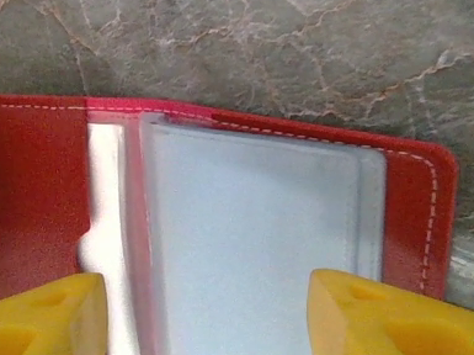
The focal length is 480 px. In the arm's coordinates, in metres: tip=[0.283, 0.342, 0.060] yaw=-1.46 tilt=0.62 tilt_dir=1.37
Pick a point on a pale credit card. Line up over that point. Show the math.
Pale credit card: pixel (246, 250)
Spot straight below the gripper: (273, 228)
Offset right in the picture: about -0.007 m
Offset up in the picture: about -0.007 m
Picture right, in the arm's axes = (cos(yaw), sin(yaw)) = (cos(-1.46), sin(-1.46)) = (0.111, -0.994)
Picture up, in the arm's axes = (-sin(yaw), cos(yaw)) = (0.994, 0.111)
Move = offset right * picture right + offset up * picture up = -0.007 * (0.111, -0.994) + (-0.007) * (0.994, 0.111) = (-0.008, 0.006) m
Goal = tip + move = (0.283, 0.342) + (-0.008, 0.006) = (0.275, 0.348) m
Length of the move = sqrt((-0.008)^2 + 0.006^2) = 0.010 m
Already lined up (within 0.02 m)? 0.010 < 0.02, so yes
